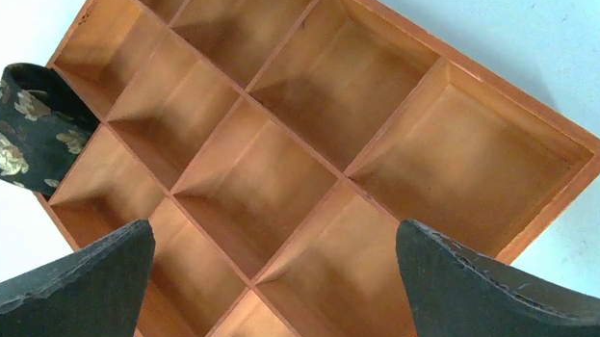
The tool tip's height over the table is 13.5 cm.
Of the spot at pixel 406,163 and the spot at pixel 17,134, the spot at pixel 406,163 is lower.
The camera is 27.2 cm above the table.
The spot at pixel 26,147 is 7.5 cm above the table.
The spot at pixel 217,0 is 2.2 cm above the table.
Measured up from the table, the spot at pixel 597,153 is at 5.1 cm.
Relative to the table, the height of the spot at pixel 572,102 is 0.0 cm.
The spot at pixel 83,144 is 4.4 cm above the table.
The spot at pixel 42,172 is 5.9 cm above the table.
